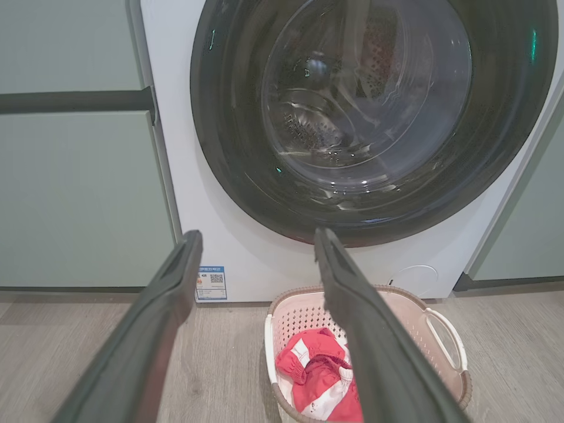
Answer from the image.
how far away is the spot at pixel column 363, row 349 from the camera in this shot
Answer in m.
Approximately 0.070 metres.
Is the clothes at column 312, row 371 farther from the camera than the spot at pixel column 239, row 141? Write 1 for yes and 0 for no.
1
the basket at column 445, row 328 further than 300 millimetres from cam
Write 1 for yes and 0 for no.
1
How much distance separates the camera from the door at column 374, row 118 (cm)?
Approximately 47.2 centimetres.
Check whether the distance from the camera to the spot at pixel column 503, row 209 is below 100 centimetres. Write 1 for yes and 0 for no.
1
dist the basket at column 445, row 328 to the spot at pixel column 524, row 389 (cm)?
Approximately 26.8 centimetres.
